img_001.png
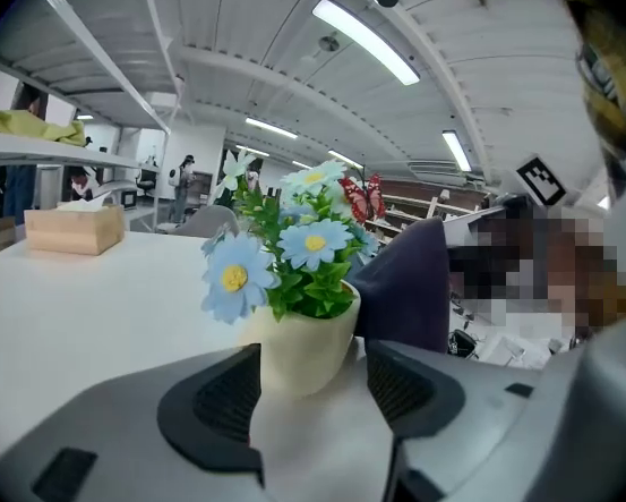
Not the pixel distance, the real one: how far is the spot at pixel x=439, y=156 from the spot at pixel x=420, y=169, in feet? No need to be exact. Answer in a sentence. The segment joining the spot at pixel x=439, y=156 and the spot at pixel x=420, y=169 has a length of 2 feet.
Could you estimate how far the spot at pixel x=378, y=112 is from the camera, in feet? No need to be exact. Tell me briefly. The depth of the spot at pixel x=378, y=112 is 8 feet.
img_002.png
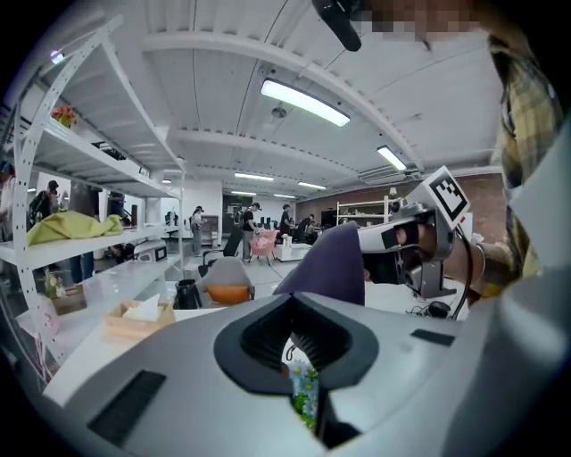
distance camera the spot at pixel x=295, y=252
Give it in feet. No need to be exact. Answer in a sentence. The range from the camera to the spot at pixel x=295, y=252 is 13 feet.
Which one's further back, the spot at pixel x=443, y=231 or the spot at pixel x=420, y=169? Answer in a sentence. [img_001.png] Of the spot at pixel x=443, y=231 and the spot at pixel x=420, y=169, the one farther from the camera is the spot at pixel x=420, y=169.
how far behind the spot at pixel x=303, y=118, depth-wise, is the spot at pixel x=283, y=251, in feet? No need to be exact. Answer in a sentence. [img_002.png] The camera's distance to the spot at pixel x=283, y=251 is greater than its distance to the spot at pixel x=303, y=118 by 6 feet.
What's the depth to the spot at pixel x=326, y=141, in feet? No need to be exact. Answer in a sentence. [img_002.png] Looking through the camera, the spot at pixel x=326, y=141 is about 9 feet away.
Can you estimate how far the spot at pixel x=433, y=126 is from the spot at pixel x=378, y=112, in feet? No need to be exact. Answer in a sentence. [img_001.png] The 3D distance between the spot at pixel x=378, y=112 and the spot at pixel x=433, y=126 comes to 3 feet.
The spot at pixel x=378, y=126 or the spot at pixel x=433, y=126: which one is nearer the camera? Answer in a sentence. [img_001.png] Out of the spot at pixel x=378, y=126 and the spot at pixel x=433, y=126, closest to the camera is the spot at pixel x=433, y=126.
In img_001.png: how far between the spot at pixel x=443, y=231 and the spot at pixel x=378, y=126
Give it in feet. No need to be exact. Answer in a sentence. Going straight from the spot at pixel x=443, y=231 to the spot at pixel x=378, y=126 covers 13 feet.
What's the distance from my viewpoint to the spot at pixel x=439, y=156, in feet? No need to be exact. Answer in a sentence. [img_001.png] Looking through the camera, the spot at pixel x=439, y=156 is about 10 feet away.
